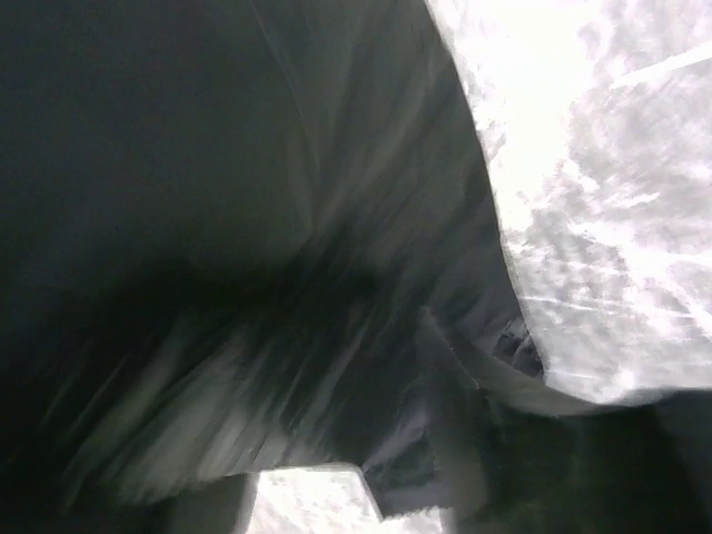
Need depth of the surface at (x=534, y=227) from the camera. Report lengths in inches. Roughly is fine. 8
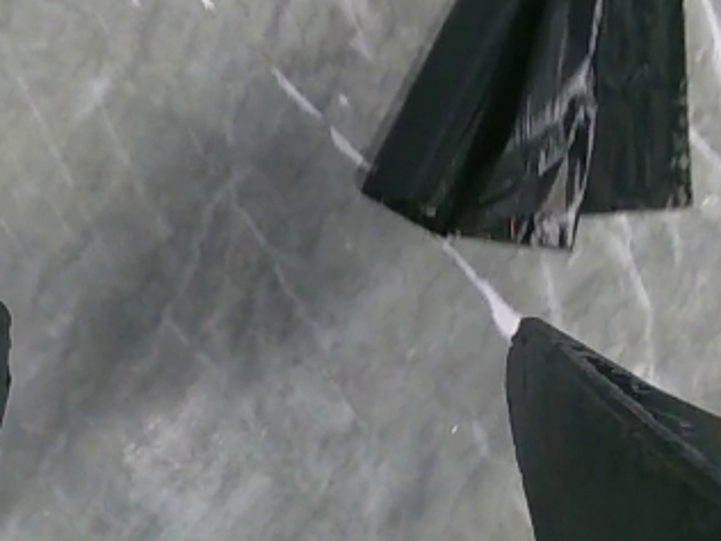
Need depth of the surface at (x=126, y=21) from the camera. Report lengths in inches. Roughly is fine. 9
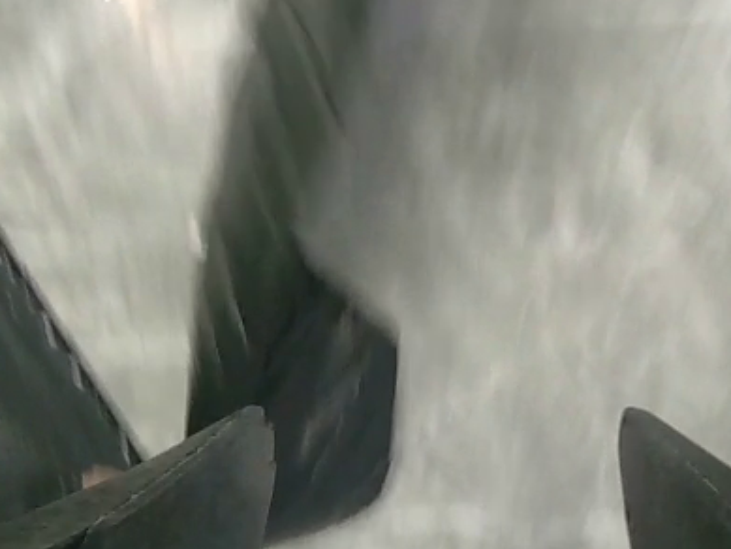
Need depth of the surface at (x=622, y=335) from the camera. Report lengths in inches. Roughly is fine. 12
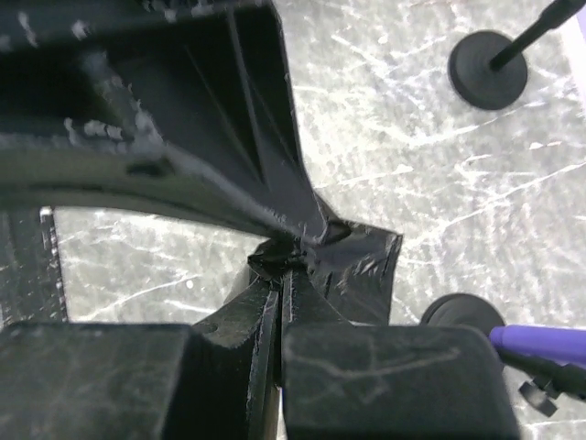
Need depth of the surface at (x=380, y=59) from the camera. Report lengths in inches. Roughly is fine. 19
